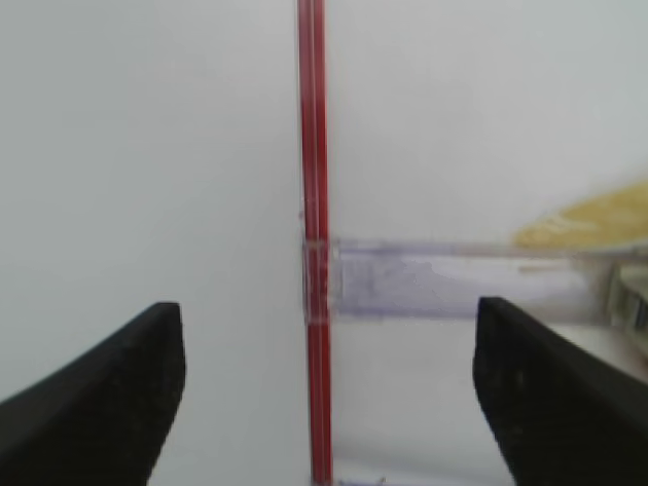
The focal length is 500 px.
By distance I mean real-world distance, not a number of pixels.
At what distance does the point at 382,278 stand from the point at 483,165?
0.068 metres

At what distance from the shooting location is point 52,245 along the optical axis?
9.81 inches

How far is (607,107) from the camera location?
196 mm

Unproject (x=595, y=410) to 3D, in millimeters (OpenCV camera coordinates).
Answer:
(38, 23, 72)

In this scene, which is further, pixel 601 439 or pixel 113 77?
pixel 113 77

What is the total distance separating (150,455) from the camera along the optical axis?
0.339 feet

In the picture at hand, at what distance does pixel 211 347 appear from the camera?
261mm

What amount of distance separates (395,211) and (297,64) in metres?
0.075

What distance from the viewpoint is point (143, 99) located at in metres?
0.216

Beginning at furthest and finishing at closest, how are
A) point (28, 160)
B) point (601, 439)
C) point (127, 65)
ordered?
1. point (28, 160)
2. point (127, 65)
3. point (601, 439)

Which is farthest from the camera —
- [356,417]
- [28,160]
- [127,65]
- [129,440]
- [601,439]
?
[356,417]

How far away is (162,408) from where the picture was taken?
0.108 meters

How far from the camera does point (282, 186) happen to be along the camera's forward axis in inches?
8.81

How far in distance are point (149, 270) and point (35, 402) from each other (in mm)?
177

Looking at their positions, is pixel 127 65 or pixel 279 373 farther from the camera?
pixel 279 373

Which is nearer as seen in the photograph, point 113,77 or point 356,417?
point 113,77

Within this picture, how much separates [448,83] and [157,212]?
14.1cm

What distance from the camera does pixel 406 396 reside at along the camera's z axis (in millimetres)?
258

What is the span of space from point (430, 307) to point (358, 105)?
0.100 meters

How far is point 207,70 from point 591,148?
0.160 meters

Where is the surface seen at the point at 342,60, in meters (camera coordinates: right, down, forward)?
(0.007, -0.074, 0.201)

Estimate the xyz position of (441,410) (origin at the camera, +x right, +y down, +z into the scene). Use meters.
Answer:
(0.059, 0.084, 0.258)

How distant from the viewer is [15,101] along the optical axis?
0.733ft
